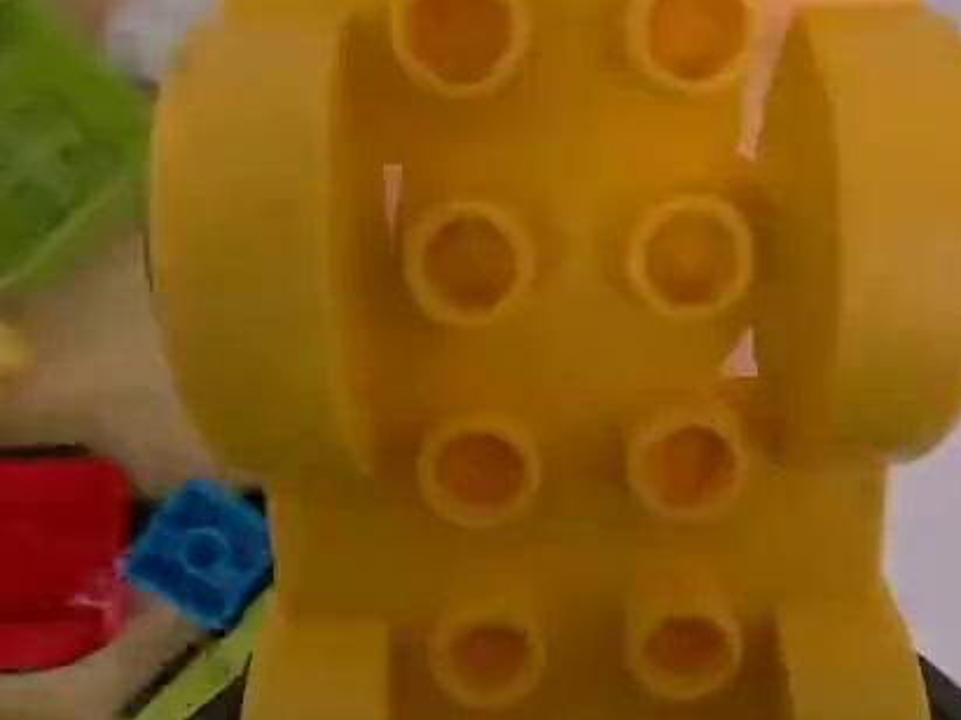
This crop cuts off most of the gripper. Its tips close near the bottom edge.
Input: Give the two-axis move, ignoring depth, that centers the gripper on the yellow wheeled chassis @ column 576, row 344. Measure in inches.
Output: 0.0 left, 1.7 up
